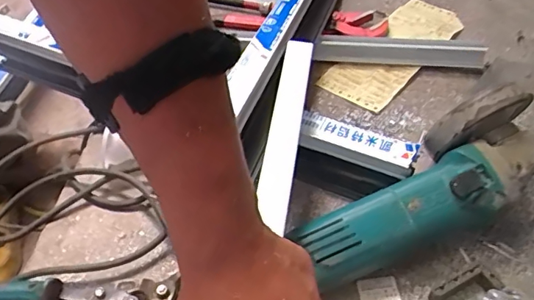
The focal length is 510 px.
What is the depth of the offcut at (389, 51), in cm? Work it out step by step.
Endpoints: (315, 47), (484, 55)
Real span ≈ 20.1 cm
Apparent span = √((484 - 315)² + (55 - 47)²) = 169 px
Distance = focal length × real span / apparent span = 510 × 20.1 / 169 = 60.7 cm
